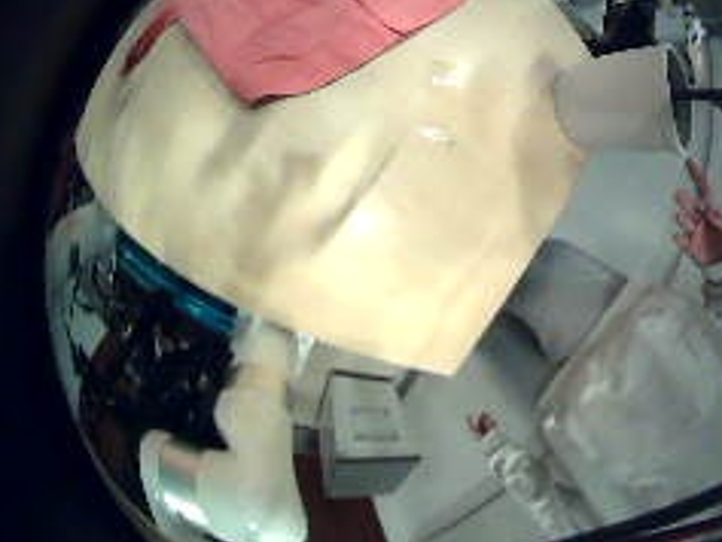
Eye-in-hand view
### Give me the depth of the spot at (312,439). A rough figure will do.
151 centimeters

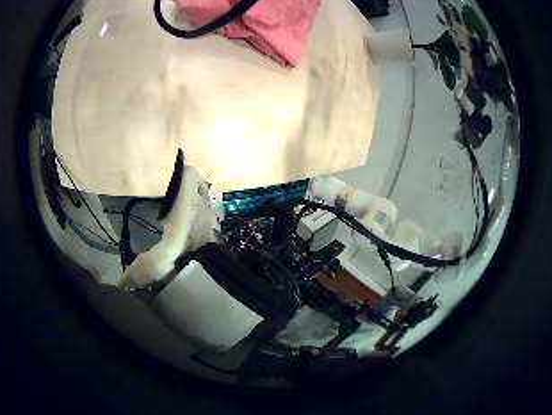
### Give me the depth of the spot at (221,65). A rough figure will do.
13 centimeters

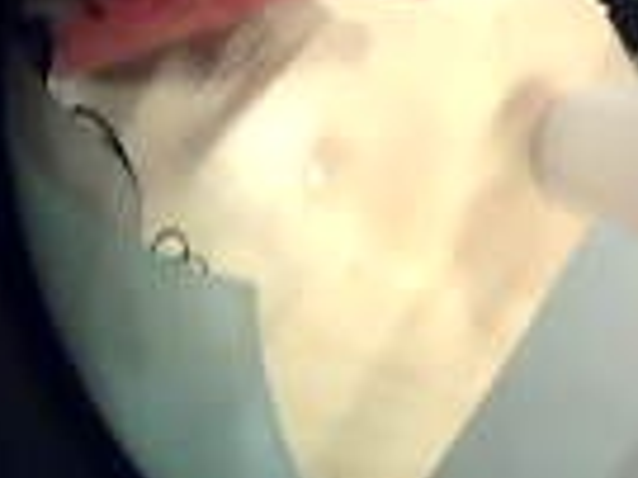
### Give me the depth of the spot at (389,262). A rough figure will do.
40 centimeters

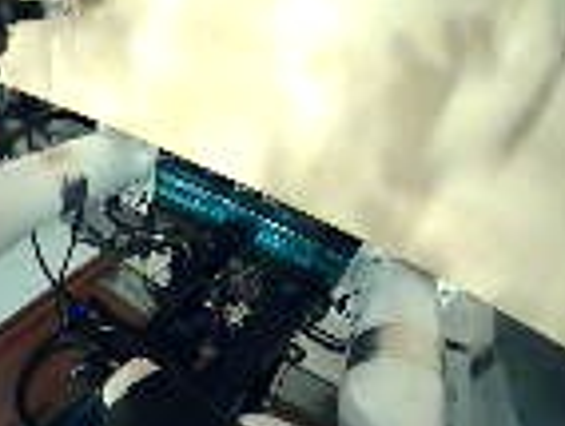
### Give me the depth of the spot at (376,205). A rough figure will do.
31 centimeters

